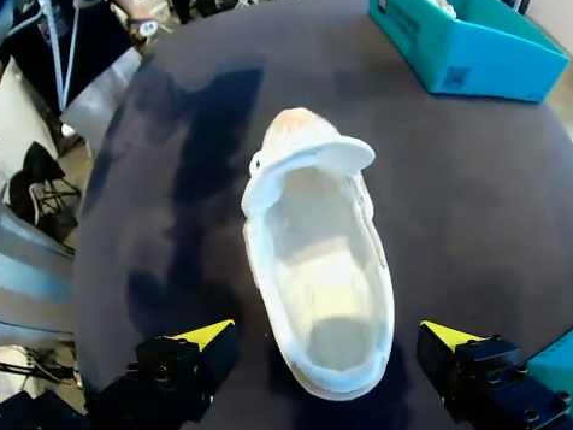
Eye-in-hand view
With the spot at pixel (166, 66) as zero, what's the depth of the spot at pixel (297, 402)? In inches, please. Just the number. -12.1
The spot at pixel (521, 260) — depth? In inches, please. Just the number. 8.0
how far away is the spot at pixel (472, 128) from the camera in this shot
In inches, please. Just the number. 11.2
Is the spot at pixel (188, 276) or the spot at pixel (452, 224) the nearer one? spot at pixel (452, 224)
